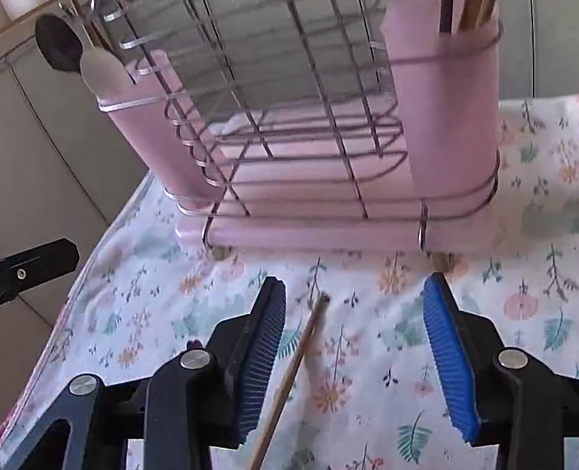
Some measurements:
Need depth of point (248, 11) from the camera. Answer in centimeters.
Depth: 84.9 centimeters.
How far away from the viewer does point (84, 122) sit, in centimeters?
Somewhere near 98.0 centimeters.
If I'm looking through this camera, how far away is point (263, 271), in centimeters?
Estimated at 31.0 centimeters.
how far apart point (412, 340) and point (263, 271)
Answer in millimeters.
Roughly 130 millimeters.
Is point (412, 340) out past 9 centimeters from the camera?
yes
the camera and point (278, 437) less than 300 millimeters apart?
yes
